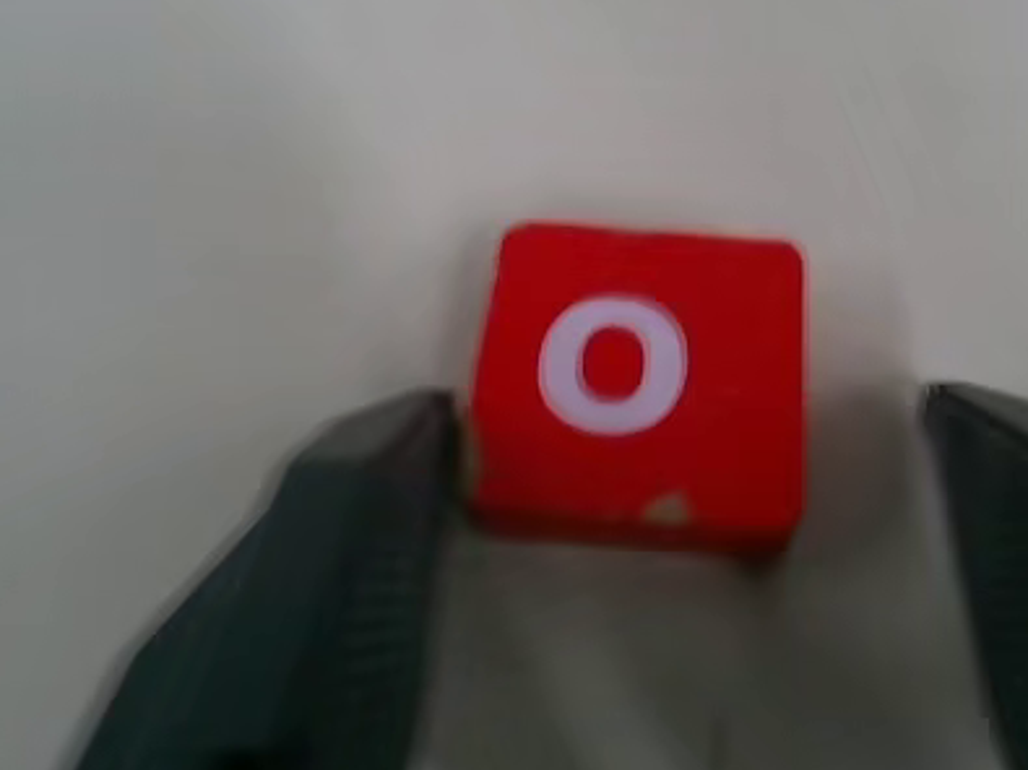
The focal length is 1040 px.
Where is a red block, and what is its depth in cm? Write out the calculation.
Position in the image: (641, 368)
Edge pixels: (476, 376), (803, 402)
Apparent size = sqrt((803 - 476)^2 + (402 - 376)^2) = 328 px
Physical size ≈ 3.1 cm
Depth = focal length * physical size / apparent size = 1040 * 3.1 / 328 = 9.8 cm
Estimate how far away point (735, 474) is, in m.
0.093
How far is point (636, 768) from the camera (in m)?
0.092
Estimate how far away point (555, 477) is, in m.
0.093
